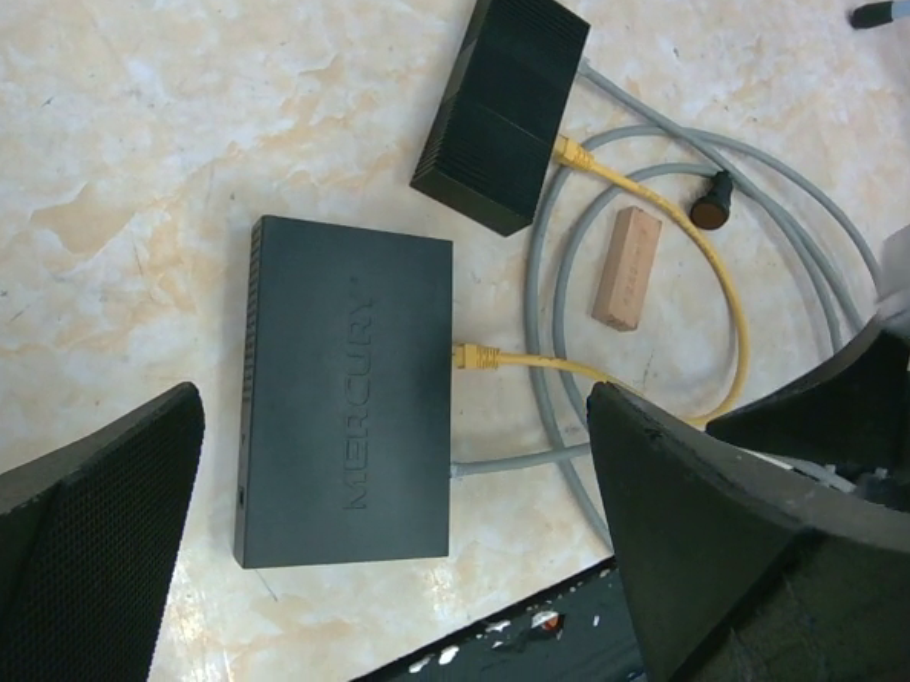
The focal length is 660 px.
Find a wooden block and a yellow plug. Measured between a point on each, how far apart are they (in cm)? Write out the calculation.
Wooden block: pixel (627, 265), depth ≈ 40.3 cm
Yellow plug: pixel (475, 357), depth ≈ 34.9 cm
Gap in the image plane ≈ 11.2 cm
Depth gap = 40.3 − 34.9 = 5.4 cm
Straight-line distance = √(gap in the image plane² + depth gap²) = √(11.2² + 5.4²) = 12.4 cm
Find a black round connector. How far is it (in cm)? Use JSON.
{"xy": [708, 206], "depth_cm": 43.3}
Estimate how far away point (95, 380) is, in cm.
29.3
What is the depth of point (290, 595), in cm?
31.4
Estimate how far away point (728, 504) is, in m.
0.087
